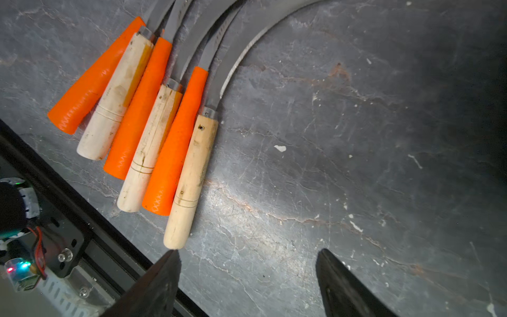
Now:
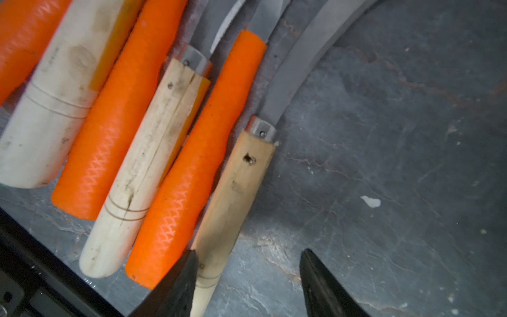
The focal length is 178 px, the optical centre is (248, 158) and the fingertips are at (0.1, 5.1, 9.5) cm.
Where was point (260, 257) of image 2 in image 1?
[222, 195]
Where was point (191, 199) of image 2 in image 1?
[175, 157]
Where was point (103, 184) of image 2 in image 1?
[129, 156]
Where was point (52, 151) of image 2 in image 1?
[105, 139]
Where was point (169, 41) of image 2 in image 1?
[161, 78]
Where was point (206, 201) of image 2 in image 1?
[184, 158]
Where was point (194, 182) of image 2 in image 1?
[176, 146]
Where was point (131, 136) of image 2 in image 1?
[143, 126]
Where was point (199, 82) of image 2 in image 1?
[175, 94]
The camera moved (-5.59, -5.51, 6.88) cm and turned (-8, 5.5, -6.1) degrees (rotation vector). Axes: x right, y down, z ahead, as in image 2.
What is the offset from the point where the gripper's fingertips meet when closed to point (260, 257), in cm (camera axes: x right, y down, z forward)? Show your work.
Match in image 1: (222, 195)
Lens distortion: small
With the camera's turn undone = (222, 195) rotated by (8, -5.5, 6.1) degrees = (202, 166)
Shift in y = 166 - 257 = -91 px
Pixels from centre = 166 - 158 = 8 px
Depth = (focal length * move down - pixels from centre * move ahead) / shift = (178 * (-5.51) - 8 * 6.88) / (-91) = (-980.78 - 55.04) / (-91) = -1035.82 / (-91) = 11.4 cm
Right of the camera ~ 0.7 cm
Down from the camera ~ 5.9 cm
From the fingertips = (right, down, depth) - fingertips = (0.7, 5.9, 11.4) - (0.1, 5.1, 9.5) = (0.6, 0.8, 1.9) cm
Between the fingers? maybe
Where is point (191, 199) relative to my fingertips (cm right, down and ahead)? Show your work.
Match in image 1: (175, 157)
Lens distortion: small
With the camera's turn undone = (175, 157) rotated by (8, -5.5, 6.1) degrees = (155, 122)
Shift in y = 122 - 199 = -77 px
Pixels from centre = 122 - 158 = -36 px
Depth = (focal length * move down - pixels from centre * move ahead) / shift = (178 * (-5.51) - (-36) * 6.88) / (-77) = (-980.78 - (-247.68)) / (-77) = -733.1 / (-77) = 9.5 cm
Right of the camera = (x - centre x) * depth / focal length = (191 - 248) * 9.5 / 178 = -3.0 cm
Down from the camera = (y - centre y) * depth / focal length = (199 - 158) * 9.5 / 178 = 2.2 cm
From the fingertips = (right, down, depth) - fingertips = (-3.0, 2.2, 9.5) - (0.1, 5.1, 9.5) = (-3.1, -2.9, 0.0) cm
Between the fingers? no
